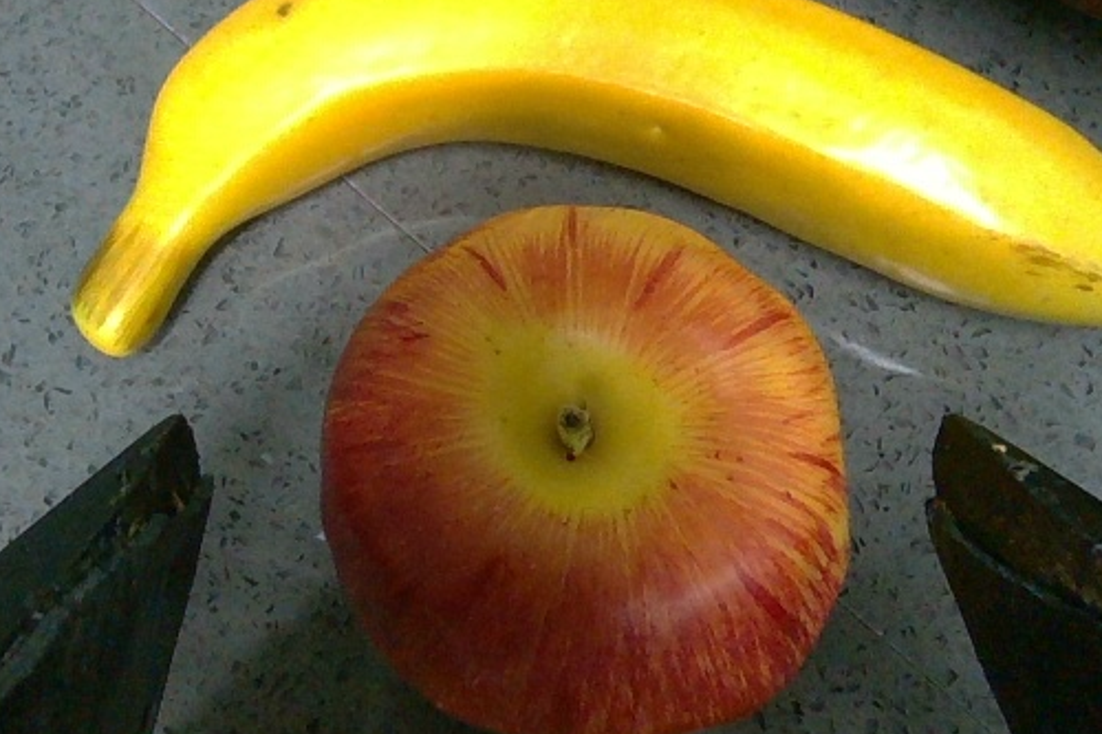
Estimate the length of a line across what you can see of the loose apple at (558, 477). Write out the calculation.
Actual span ~ 5.9 cm
Endpoints: (322, 477), (843, 477)
Apparent span = 843 - 322 = 521 px
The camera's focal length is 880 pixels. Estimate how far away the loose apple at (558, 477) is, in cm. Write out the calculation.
Distance = focal length * actual span / apparent span = 880 * 5.9 / 521 = 10.0 cm
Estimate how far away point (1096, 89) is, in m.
0.19
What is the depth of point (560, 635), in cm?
8.9
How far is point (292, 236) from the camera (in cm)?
18.9
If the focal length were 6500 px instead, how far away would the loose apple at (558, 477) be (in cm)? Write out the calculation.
Distance = focal length * actual span / apparent span = 6500 * 5.9 / 521 = 73.6 cm
